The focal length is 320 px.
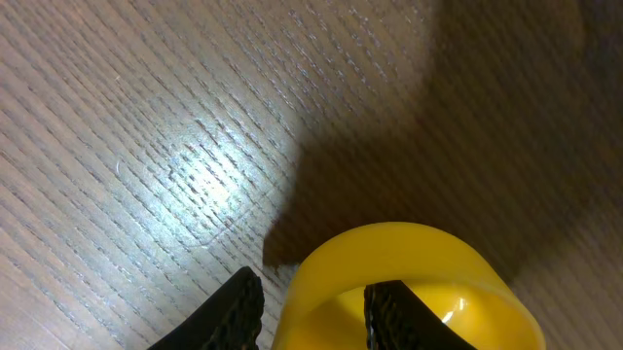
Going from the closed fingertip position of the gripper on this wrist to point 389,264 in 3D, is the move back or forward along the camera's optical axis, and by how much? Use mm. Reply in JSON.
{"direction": "back", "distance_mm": 22}

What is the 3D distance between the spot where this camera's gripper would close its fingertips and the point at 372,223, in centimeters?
2.7

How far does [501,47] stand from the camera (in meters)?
0.084

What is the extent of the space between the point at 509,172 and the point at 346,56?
0.192ft

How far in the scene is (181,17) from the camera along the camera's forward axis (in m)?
0.084

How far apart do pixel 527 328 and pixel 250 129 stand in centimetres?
8.8

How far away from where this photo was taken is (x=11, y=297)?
0.110 metres

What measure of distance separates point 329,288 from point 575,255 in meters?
0.082

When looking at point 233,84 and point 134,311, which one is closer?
point 233,84

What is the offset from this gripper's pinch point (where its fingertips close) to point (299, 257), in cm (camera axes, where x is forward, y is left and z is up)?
(0.7, 0.4, 0.7)

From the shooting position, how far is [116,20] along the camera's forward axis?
0.085 m

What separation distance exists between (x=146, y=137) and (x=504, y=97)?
4.07 inches

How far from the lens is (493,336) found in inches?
3.46

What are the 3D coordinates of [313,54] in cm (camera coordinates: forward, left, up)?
(8.6, 0.0, 3.3)

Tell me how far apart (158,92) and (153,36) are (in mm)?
15

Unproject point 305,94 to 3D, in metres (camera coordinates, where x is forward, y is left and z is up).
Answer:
(0.089, 0.003, 0.023)

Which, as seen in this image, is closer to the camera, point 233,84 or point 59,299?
point 233,84

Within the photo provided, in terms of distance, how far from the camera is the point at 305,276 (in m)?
0.086

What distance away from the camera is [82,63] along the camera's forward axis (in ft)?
0.290

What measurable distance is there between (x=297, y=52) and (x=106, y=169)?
0.068m

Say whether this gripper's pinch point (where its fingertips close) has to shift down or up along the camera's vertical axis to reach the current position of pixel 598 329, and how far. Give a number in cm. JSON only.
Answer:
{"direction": "down", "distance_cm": 1.8}

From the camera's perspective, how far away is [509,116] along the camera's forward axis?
88mm

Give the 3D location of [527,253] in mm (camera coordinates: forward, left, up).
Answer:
(99, -67, -25)

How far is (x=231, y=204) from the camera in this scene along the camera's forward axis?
98 mm
